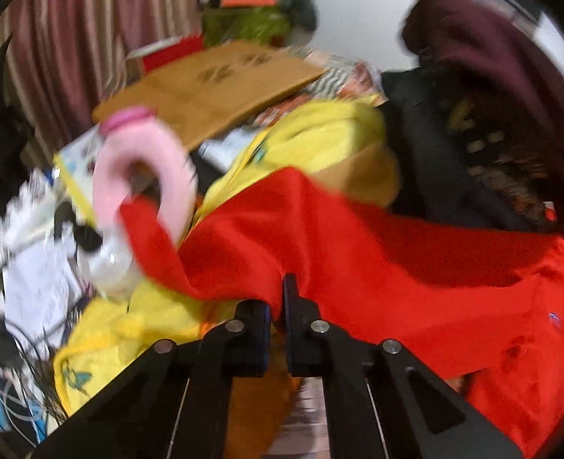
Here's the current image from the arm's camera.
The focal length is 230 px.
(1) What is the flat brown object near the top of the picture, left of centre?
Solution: It appears to be a piece of cardboard.
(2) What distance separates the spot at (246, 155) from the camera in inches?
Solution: Maybe 11.1 in.
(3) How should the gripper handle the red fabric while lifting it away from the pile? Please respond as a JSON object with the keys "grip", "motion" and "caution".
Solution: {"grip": "Keep the fabric pinched firmly between the fingertips.", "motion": "Lift slowly and smoothly.", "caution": "Watch for the fabric snagging on or dragging nearby items."}
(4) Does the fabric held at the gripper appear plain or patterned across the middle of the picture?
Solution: It appears plain, with no evident print across the middle of the picture.
